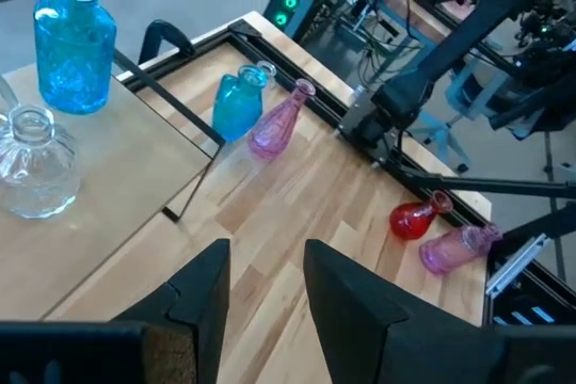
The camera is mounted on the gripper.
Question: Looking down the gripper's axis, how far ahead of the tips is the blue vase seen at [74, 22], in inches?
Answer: 8.2 in

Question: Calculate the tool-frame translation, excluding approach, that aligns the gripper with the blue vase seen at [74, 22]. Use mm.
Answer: left 145 mm / up 91 mm

